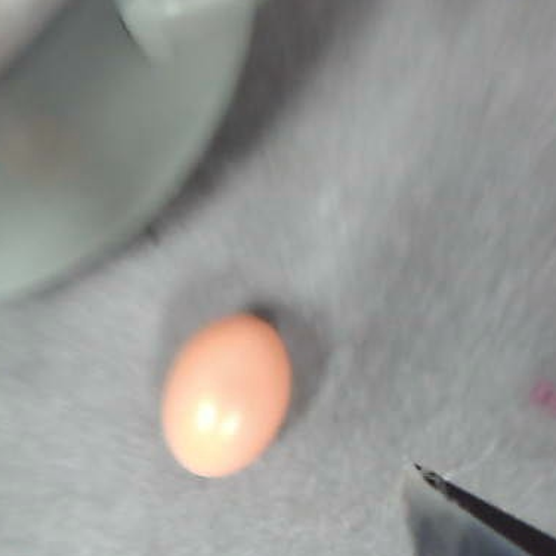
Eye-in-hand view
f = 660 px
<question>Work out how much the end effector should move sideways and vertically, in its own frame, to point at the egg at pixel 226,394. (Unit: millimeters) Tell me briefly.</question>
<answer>Move the gripper 14 mm right and 24 mm down.</answer>
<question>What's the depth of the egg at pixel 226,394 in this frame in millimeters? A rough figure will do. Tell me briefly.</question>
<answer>The depth of the egg at pixel 226,394 is 227 mm.</answer>
